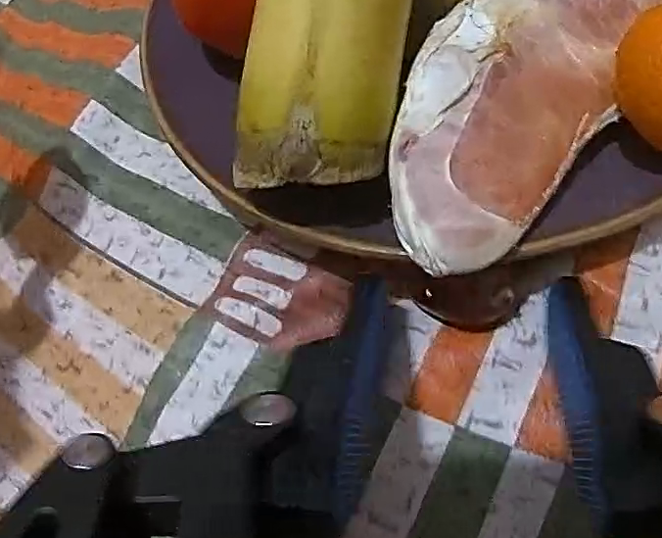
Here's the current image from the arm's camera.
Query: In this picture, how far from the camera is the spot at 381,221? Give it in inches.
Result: About 4.8 inches
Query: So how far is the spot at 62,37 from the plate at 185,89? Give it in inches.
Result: About 3.7 inches
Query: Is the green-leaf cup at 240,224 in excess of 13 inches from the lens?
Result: Green-leaf cup not visible
